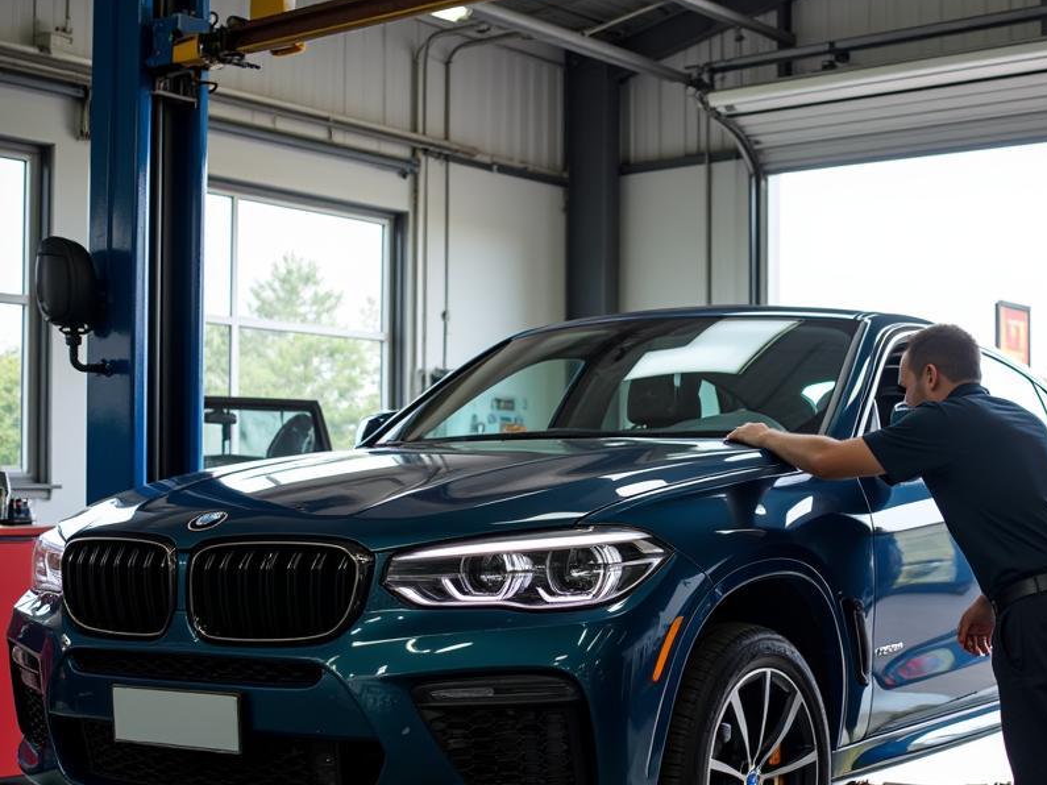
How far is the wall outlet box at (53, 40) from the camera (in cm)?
1234.4
